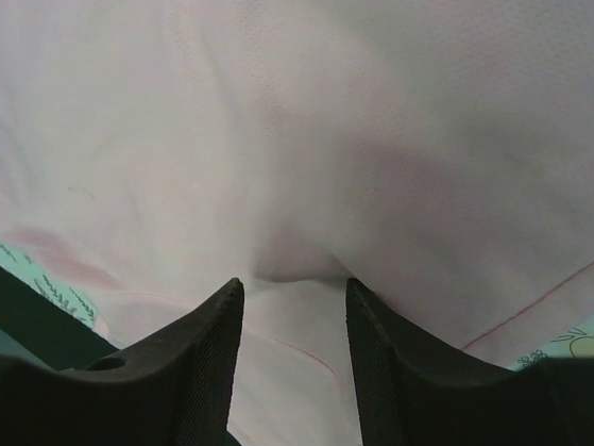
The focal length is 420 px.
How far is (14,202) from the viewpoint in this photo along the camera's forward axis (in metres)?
0.254

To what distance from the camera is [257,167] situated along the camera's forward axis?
0.145 meters

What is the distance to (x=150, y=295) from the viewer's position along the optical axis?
22.4 cm

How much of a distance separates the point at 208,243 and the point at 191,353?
0.327 ft

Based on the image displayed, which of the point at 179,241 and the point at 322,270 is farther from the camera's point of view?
the point at 179,241

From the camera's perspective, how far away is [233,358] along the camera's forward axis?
0.412ft

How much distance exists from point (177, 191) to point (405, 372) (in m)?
0.128

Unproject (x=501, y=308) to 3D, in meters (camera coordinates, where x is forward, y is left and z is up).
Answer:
(0.123, -0.061, -0.025)

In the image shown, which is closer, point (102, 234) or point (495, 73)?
point (495, 73)

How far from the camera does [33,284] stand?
0.311m

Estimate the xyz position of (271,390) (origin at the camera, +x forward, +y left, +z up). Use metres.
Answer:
(0.208, 0.013, -0.084)

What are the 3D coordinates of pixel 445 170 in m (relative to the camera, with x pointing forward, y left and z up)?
(0.112, -0.040, 0.014)

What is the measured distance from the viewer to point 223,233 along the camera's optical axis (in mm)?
170

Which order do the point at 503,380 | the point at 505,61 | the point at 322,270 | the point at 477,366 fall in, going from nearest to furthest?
the point at 503,380 < the point at 477,366 < the point at 505,61 < the point at 322,270

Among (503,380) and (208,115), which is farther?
(208,115)

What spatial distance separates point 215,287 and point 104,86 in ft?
0.312

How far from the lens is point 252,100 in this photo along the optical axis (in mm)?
133

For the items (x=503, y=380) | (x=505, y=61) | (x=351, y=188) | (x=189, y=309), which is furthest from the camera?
(x=189, y=309)

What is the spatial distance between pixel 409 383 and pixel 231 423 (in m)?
0.216

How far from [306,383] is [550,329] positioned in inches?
4.31

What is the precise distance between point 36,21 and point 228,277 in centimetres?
12.8

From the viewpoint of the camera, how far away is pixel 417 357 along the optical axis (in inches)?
3.10

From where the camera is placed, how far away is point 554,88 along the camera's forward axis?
9.2cm
